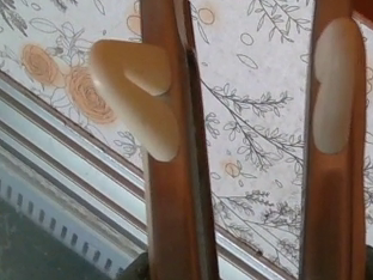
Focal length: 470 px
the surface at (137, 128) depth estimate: 8.4cm
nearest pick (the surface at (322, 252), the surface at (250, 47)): the surface at (322, 252)
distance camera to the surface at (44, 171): 35.4cm
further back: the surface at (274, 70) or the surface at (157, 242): the surface at (274, 70)
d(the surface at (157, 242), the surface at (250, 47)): 14.6cm
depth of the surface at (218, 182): 27.2cm
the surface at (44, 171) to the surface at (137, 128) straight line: 28.7cm
